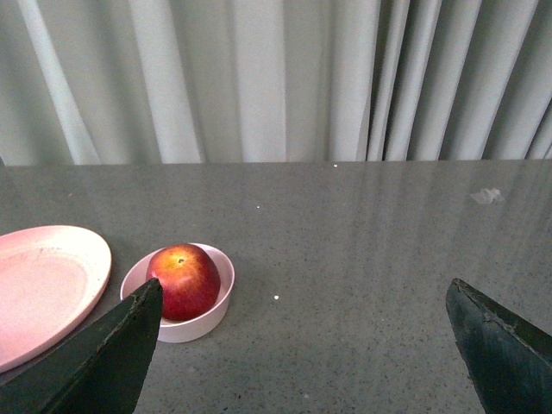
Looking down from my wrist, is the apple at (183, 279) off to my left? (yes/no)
Yes
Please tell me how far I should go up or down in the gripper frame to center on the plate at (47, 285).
Go 22.2 centimeters down.
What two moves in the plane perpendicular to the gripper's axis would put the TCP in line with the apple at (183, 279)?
Move 10.1 centimeters left and 16.1 centimeters down.
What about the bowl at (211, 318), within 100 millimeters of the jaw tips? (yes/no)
No
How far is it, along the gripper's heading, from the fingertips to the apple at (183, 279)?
I'd say 18.6 centimeters.
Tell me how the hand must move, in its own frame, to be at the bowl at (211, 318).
Go 7.6 centimeters left, 20.5 centimeters down and 17.6 centimeters forward.
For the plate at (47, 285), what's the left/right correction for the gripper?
Just about 29.2 centimeters left.
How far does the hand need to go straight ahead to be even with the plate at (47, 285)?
Around 24.2 centimeters to go.
